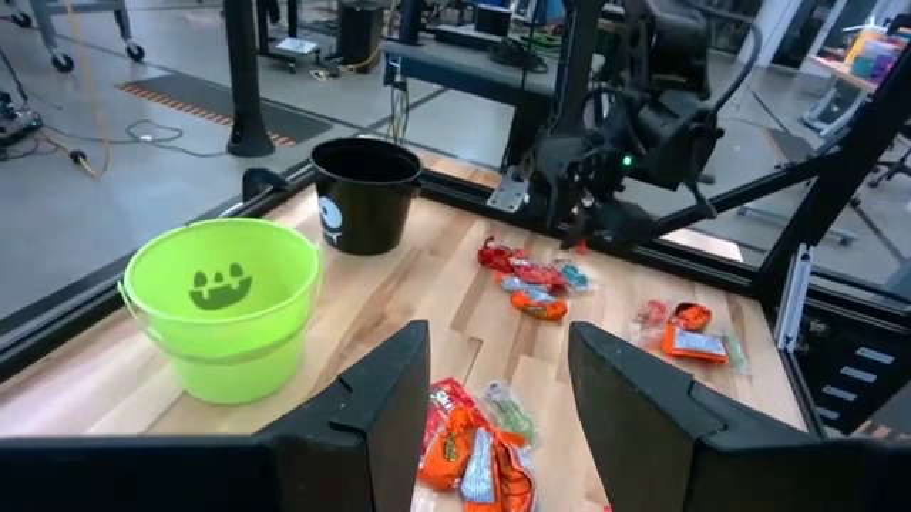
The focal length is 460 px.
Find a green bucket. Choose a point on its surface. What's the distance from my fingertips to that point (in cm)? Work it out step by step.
Where the fingertips would meet: pixel (502, 340), depth ≈ 11.0 cm
Green bucket: pixel (219, 290), depth ≈ 46.1 cm
Forward = object depth - fingertip depth = 46.1 - 11.0 = 35.1 cm
Right of the fingertips ≈ -25.1 cm
Down from the fingertips ≈ 1.2 cm
Total distance = √(forward² + right² + down²) = √(35.1² + (-25.1)² + 1.2²) = 43.2 cm
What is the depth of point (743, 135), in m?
4.239
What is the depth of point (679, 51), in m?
0.449
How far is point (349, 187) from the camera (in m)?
0.544
